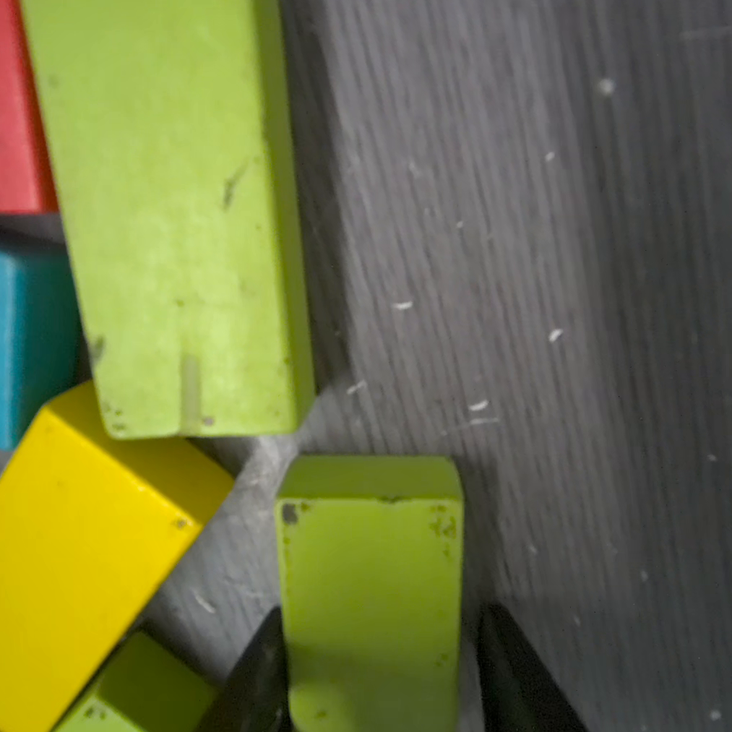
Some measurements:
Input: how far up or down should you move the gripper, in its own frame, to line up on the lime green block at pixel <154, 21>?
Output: up 9.5 cm
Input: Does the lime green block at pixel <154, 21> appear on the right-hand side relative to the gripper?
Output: no
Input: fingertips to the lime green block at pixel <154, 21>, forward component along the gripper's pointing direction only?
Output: about 0.6 cm
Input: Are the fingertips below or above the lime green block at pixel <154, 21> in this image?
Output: below
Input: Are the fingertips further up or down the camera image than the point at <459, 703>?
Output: up
